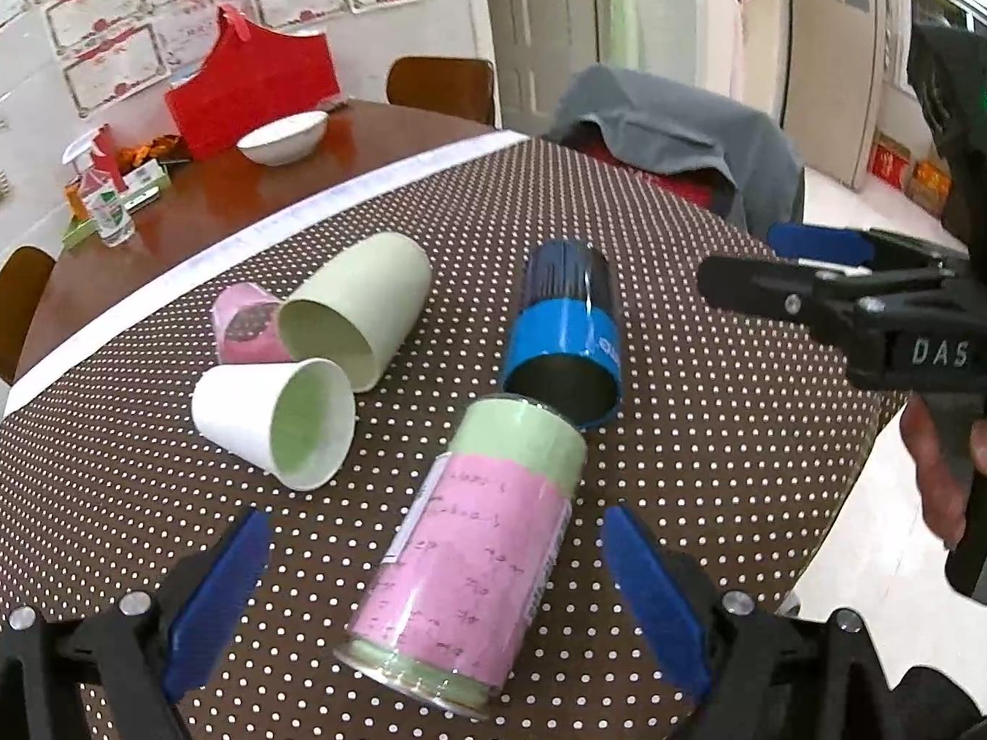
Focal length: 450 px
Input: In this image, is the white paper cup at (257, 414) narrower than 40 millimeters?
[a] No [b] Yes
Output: a
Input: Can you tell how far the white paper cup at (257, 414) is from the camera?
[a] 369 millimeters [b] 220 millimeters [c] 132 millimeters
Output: b
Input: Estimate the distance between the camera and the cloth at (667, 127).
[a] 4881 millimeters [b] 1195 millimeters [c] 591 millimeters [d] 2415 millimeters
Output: c
